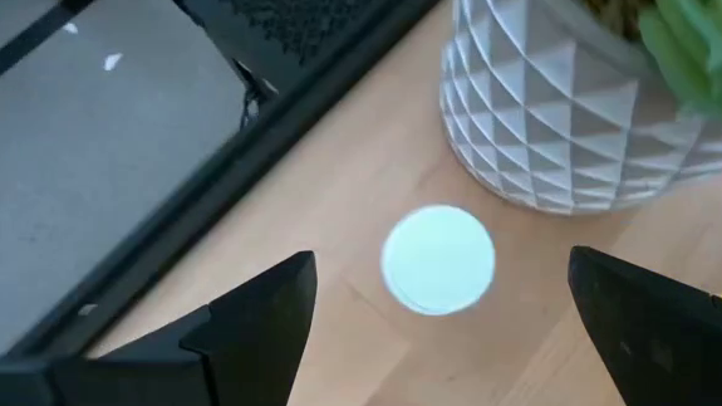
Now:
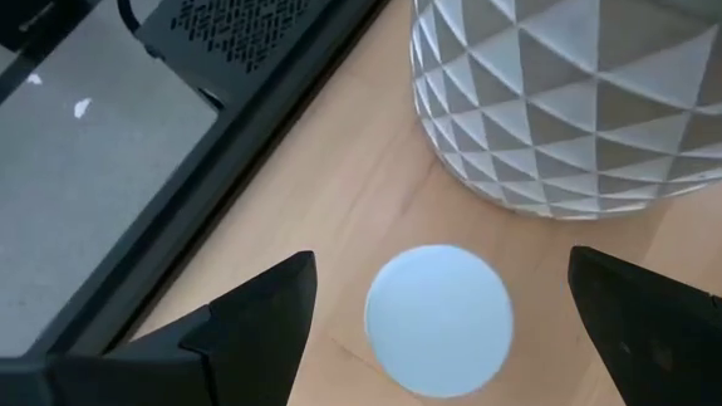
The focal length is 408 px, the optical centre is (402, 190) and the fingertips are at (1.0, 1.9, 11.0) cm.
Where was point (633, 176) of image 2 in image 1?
[596, 176]
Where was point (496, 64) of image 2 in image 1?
[507, 80]
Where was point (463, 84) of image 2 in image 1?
[482, 91]
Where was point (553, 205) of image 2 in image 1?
[538, 195]
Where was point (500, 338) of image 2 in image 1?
[481, 281]
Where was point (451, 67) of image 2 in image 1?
[474, 77]
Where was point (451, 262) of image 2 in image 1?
[454, 221]
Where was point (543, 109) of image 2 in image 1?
[536, 117]
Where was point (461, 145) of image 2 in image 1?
[473, 138]
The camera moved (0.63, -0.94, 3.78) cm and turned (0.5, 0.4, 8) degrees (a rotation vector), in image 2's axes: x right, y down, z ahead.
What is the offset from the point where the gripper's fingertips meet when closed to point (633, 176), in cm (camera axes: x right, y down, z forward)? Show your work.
Match in image 1: (596, 176)
Lens distortion: small
Without the rotation = (596, 176) rotated by (-0.5, -0.4, -8) degrees = (589, 153)
Parallax in x = 589 − 633 = -44 px
Pixels from centre = 589 − 402 = 187 px
Depth = (focal length × move right − pixels from centre × move ahead) ÷ parallax = (408 × 0.63 − 187 × 3.78) ÷ (-44) = (257.04 − 706.86) ÷ (-44) = -449.82 ÷ (-44) = 10.2 cm
Right of the camera = (x − centre x) × depth ÷ focal length = (633 − 402) × 10.2 ÷ 408 = 5.8 cm
Down from the camera = (y − centre y) × depth ÷ focal length = (176 − 190) × 10.2 ÷ 408 = -0.3 cm
From the fingertips = (right, down, depth) − fingertips = (5.8, -0.3, 10.2) − (1.0, 1.9, 11.0) = (4.8, -2.2, -0.8) cm
Between the fingers? no
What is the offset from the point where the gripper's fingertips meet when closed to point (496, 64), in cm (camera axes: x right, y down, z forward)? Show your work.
Match in image 1: (507, 80)
Lens distortion: small
Without the rotation = (507, 80) rotated by (-0.5, -0.4, -8) degrees = (488, 71)
Parallax in x = 488 − 496 = -8 px, too small to triangulate
Estimated depth ≈ 9.0 cm
Right of the camera = (x − centre x) × depth ÷ focal length = (496 − 402) × 9.0 ÷ 408 = 2.1 cm
Down from the camera = (y − centre y) × depth ÷ focal length = (64 − 190) × 9.0 ÷ 408 = -2.8 cm
From the fingertips = (right, down, depth) − fingertips = (2.1, -2.8, 9.0) − (1.0, 1.9, 11.0) = (1.1, -4.7, -2.0) cm
Between the fingers? no
